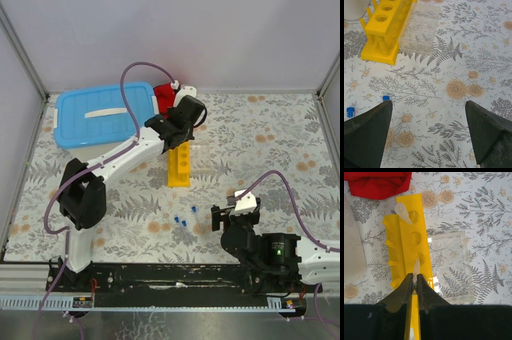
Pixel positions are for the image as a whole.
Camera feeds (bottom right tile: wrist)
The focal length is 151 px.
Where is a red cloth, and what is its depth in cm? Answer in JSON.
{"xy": [377, 182], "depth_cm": 29.4}
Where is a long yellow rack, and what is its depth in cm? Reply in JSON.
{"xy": [406, 247], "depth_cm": 22.3}
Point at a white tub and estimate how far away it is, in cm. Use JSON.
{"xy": [349, 252], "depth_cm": 24.9}
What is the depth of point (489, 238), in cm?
31.4
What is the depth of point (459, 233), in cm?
31.4
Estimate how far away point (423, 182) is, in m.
0.320
